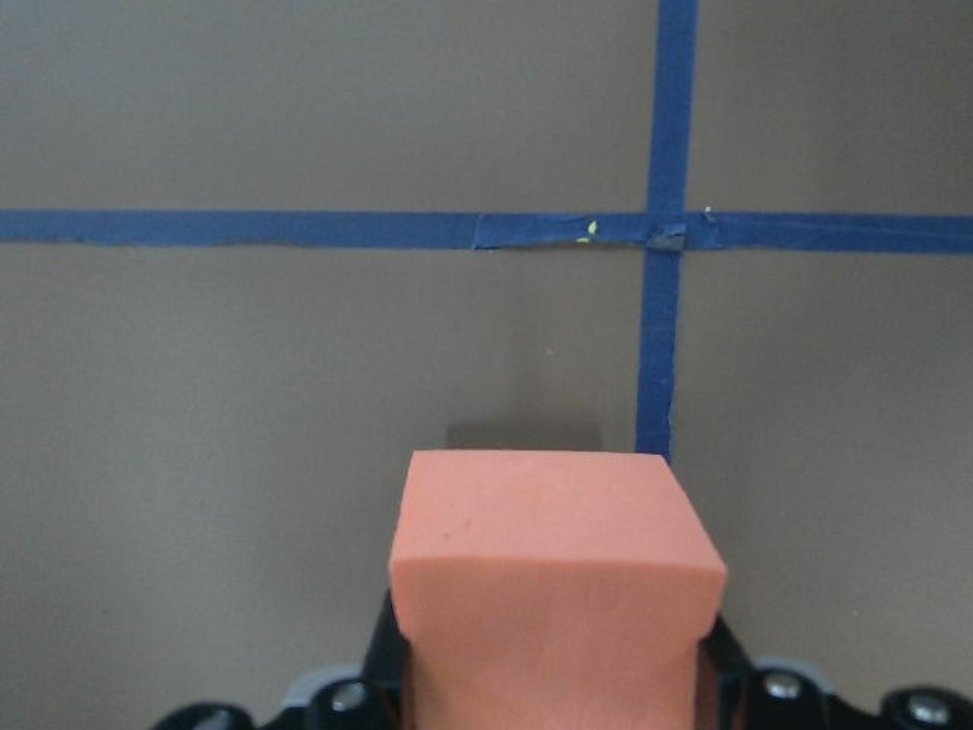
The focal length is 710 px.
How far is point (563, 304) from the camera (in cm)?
19.0
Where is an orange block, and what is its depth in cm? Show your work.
Location: (558, 577)
Opposite edges: (393, 590), (721, 590)
Apparent size = 721 − 393 = 328 px
Real size ≈ 5.8 cm
Distance from the camera = focal length × real size / apparent size = 710 × 5.8 / 328 = 12.6 cm
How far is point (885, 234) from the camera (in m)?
0.183
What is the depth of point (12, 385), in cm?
20.2
